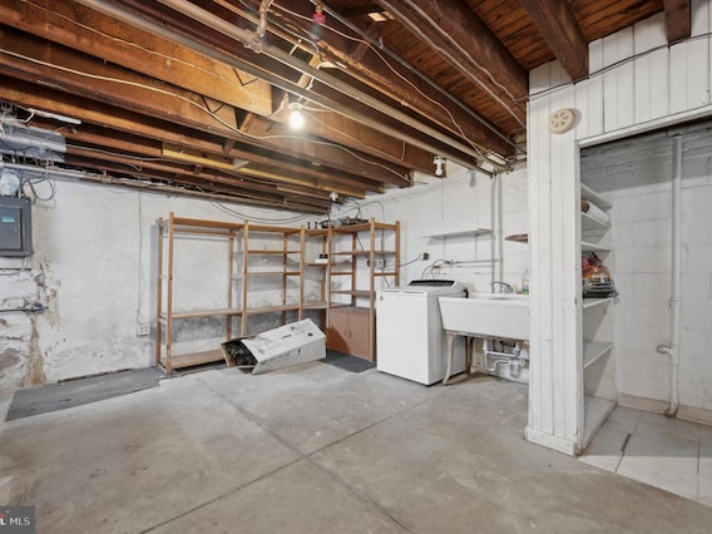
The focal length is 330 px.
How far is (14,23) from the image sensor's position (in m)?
1.36

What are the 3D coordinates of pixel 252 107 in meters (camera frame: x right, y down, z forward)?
(-0.68, -1.05, 2.14)

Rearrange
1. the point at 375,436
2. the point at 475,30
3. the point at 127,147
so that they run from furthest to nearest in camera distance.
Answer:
the point at 127,147 > the point at 375,436 > the point at 475,30

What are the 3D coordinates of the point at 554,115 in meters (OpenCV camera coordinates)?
(1.23, -0.94, 2.06)

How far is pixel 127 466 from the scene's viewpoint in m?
1.89

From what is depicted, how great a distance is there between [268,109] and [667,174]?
3073mm

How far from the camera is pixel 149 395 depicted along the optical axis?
9.77 feet

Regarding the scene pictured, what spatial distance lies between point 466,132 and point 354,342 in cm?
287

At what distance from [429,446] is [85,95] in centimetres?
299

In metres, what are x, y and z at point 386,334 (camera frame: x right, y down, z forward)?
(0.32, 0.72, 3.55)

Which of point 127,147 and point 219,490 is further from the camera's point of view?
point 127,147

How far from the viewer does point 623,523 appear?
1501 millimetres

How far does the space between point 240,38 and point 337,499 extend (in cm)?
219

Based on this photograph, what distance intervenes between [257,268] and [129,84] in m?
3.16

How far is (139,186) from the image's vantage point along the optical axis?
3733mm

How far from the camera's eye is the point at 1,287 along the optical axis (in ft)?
10.3

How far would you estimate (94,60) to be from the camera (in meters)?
1.82

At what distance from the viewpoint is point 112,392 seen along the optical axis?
3059mm

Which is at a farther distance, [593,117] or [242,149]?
[242,149]

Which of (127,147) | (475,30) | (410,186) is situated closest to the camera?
(475,30)

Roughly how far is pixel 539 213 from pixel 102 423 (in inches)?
136

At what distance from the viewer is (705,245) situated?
2.45 metres

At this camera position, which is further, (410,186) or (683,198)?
(410,186)
